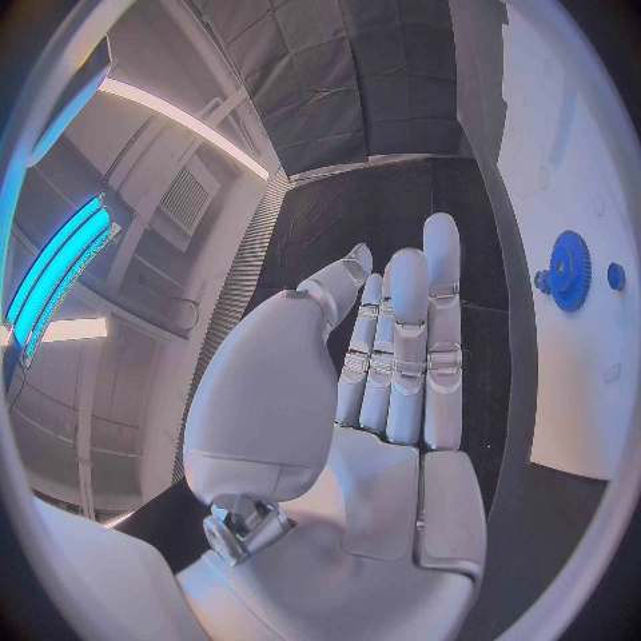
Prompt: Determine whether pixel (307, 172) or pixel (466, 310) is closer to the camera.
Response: Pixel (466, 310)

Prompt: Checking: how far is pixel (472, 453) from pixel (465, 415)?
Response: 116 mm

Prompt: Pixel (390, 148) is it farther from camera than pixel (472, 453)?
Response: Yes

